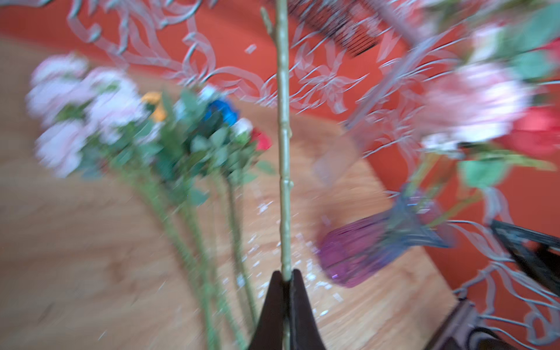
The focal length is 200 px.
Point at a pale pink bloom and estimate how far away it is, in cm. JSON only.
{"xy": [68, 66], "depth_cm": 31.7}
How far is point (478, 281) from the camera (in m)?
0.599
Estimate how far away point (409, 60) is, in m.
0.757
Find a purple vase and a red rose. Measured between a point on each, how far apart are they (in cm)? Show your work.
Purple vase: pixel (358, 248), depth ≈ 34.8 cm
Red rose: pixel (263, 141), depth ≈ 48.5 cm
Difference in the image plane ≈ 26.8 cm
Depth difference = 48.5 - 34.8 = 13.7 cm
Straight-line distance = √(difference in the image plane² + depth difference²) = √(26.8² + 13.7²) = 30.1 cm
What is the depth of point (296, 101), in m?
0.755
